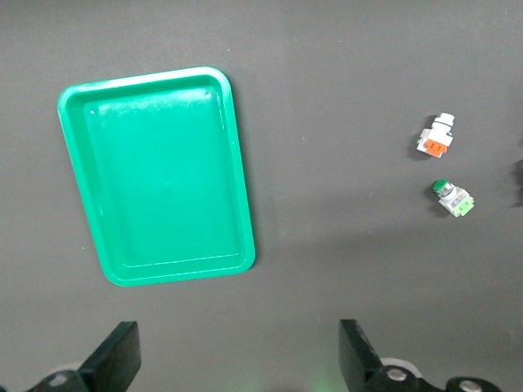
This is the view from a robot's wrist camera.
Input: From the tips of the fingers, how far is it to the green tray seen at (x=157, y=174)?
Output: 17.7 in.
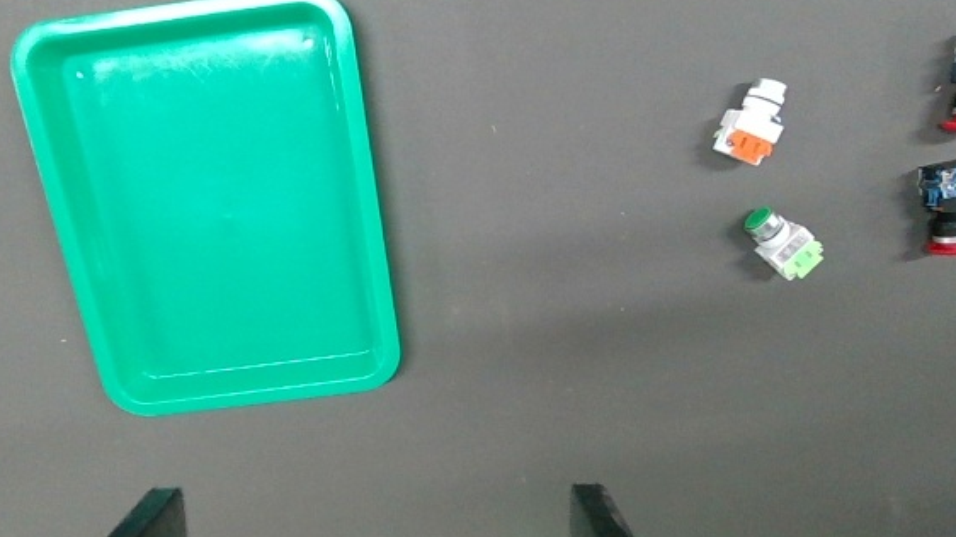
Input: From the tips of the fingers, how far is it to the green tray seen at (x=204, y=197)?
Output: 17.6 in.
